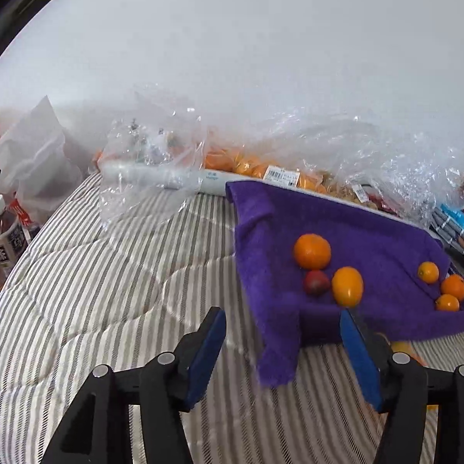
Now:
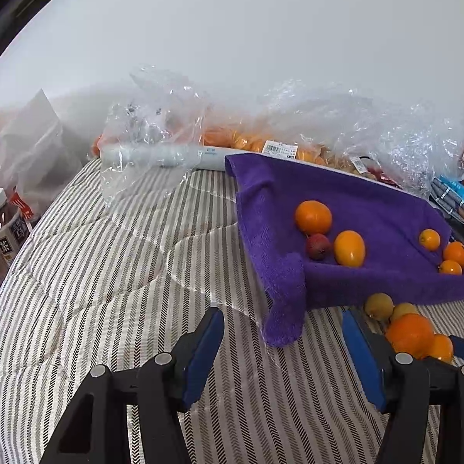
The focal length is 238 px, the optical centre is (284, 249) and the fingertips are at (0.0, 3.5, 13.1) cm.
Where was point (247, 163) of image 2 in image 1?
[247, 192]
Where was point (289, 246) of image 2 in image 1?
[286, 283]
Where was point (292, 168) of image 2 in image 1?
[292, 198]
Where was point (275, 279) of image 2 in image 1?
[270, 316]
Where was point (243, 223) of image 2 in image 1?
[241, 257]
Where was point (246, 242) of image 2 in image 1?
[242, 276]
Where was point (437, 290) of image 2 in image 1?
[434, 327]
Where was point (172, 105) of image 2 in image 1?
[174, 126]
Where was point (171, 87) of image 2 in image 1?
[174, 108]
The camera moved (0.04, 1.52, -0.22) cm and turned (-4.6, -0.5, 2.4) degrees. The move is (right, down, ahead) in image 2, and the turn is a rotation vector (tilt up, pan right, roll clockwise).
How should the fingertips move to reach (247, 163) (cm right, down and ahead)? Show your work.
Match in image 1: (247, 192)
Lens distortion: too large to triangulate
Estimated depth ≈ 27.8 cm
Right of the camera ≈ -4.6 cm
Down from the camera ≈ -10.6 cm
Offset = (right, down, depth) - fingertips = (-4.6, -10.6, 27.8) - (0.0, 3.5, 13.1) = (-4.6, -14.1, 14.7) cm
Between the fingers? no
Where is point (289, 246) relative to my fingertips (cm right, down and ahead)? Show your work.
Match in image 1: (286, 283)
Lens distortion: small
Corrected for the turn = (286, 283) rotated by (4.6, 0.5, -2.4) degrees = (289, 264)
Shift in y = 264 - 246 = 18 px
Pixels from centre = 264 - 249 = 15 px
Depth = (focal length * move down - pixels from centre * move ahead) / shift = (238 * 1.52 - 15 * (-0.22)) / 18 = (361.76 - (-3.3)) / 18 = 365.06 / 18 = 20.3 cm
Right of the camera = (x - centre x) * depth / focal length = (289 - 284) * 20.3 / 238 = 0.4 cm
Down from the camera = (y - centre y) * depth / focal length = (246 - 249) * 20.3 / 238 = -0.3 cm
Offset = (right, down, depth) - fingertips = (0.4, -0.3, 20.3) - (0.0, 3.5, 13.1) = (0.4, -3.8, 7.2) cm
Between the fingers? no
